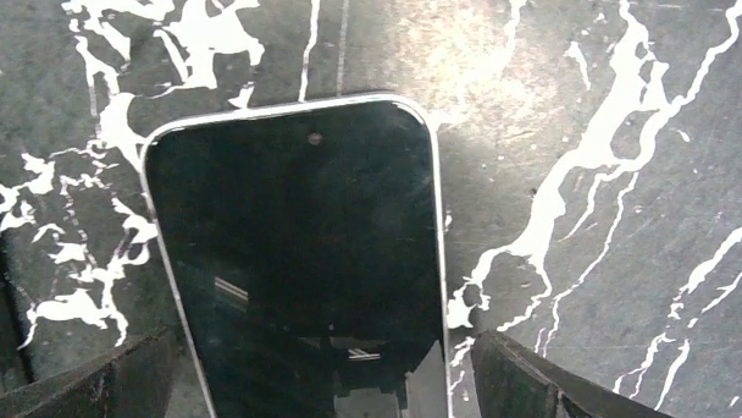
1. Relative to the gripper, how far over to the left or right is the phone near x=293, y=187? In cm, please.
Left by 0.6 centimetres.
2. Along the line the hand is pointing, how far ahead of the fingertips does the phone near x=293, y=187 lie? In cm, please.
1.9 centimetres.
